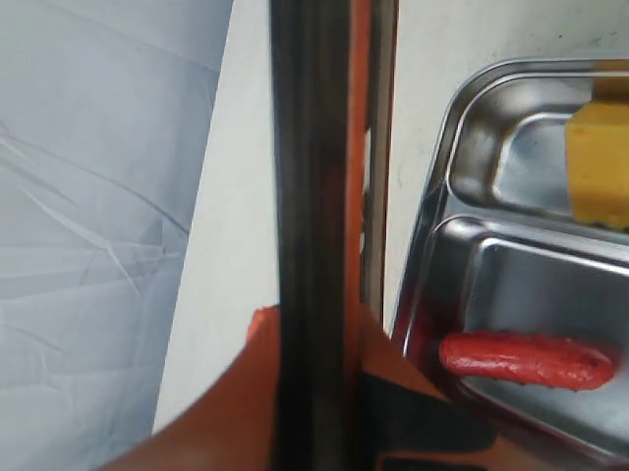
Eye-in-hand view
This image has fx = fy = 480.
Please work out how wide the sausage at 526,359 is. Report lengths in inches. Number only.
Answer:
1.1
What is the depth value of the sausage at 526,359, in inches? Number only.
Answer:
10.7
